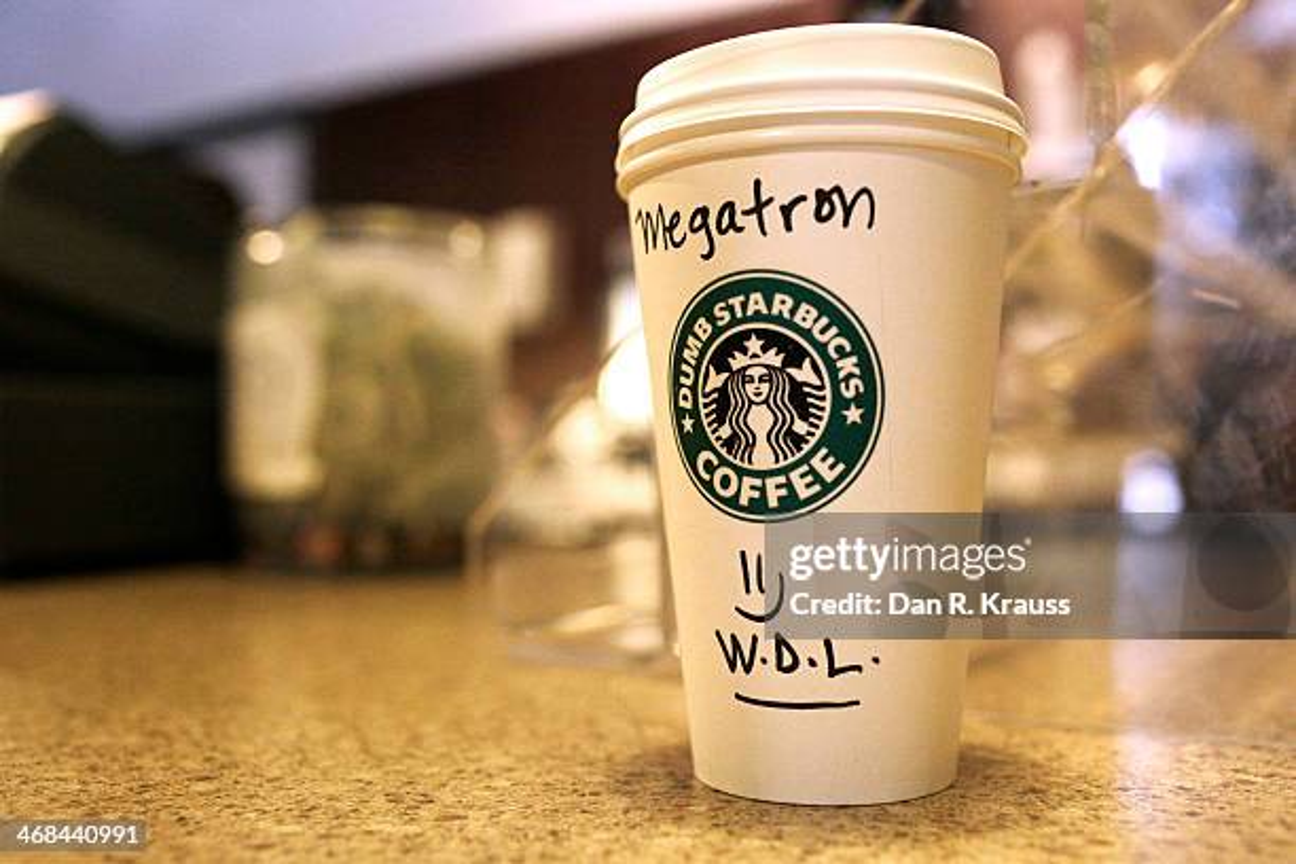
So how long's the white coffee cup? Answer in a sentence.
I make the white coffee cup about 155 mm.
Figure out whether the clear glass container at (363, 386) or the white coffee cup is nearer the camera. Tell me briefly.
the white coffee cup
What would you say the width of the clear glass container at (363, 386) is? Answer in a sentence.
I'd say 129 mm.
